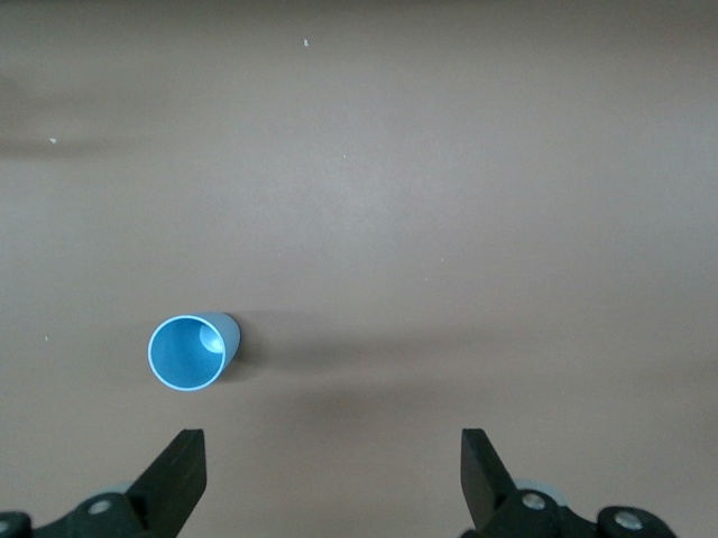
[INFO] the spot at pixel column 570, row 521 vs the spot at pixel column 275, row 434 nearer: The spot at pixel column 570, row 521.
